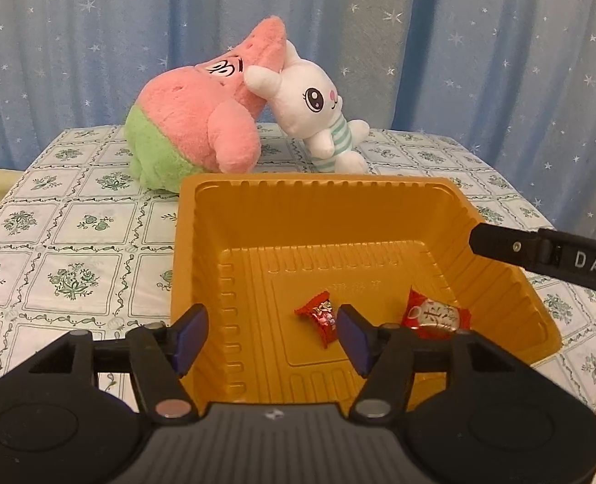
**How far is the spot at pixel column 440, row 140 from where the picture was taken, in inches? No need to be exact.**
25 in.

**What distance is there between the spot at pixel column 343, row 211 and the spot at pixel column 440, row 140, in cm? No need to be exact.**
45 cm.

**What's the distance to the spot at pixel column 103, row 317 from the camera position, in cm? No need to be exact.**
24 cm.

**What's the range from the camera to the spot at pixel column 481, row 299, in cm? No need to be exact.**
28 cm.

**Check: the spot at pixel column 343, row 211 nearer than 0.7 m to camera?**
Yes.

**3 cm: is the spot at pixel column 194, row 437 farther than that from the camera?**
Yes.

